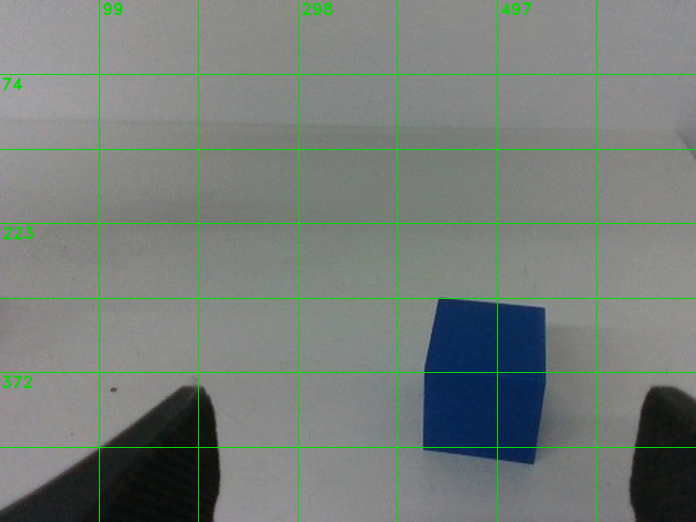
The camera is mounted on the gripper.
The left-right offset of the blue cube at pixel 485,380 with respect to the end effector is 32 mm to the right.
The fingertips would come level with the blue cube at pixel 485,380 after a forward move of 144 mm.
